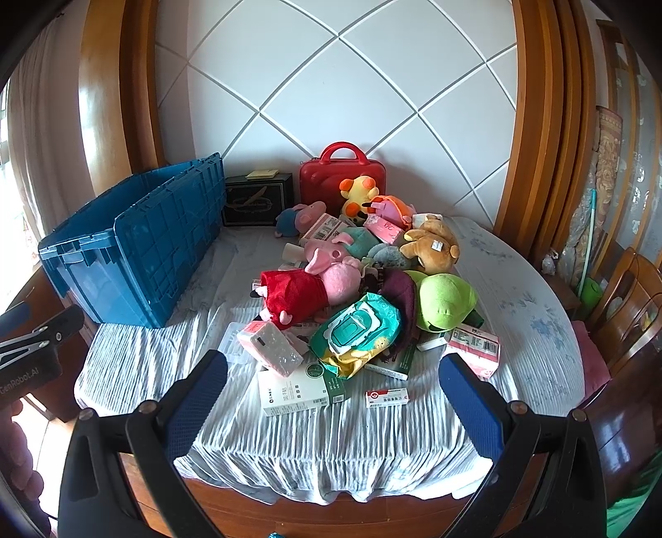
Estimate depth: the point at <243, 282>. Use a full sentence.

From where the picture was taken, the point at <243, 282> is about 67.7 cm away.

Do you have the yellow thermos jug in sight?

No

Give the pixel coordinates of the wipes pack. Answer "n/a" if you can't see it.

<357, 337>

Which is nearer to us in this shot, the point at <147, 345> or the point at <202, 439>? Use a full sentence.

Of the point at <147, 345> and the point at <202, 439>, the camera is closer to the point at <202, 439>.

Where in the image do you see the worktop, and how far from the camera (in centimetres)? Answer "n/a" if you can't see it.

<517, 289>, 63.8 cm

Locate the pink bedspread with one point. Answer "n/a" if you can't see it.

n/a

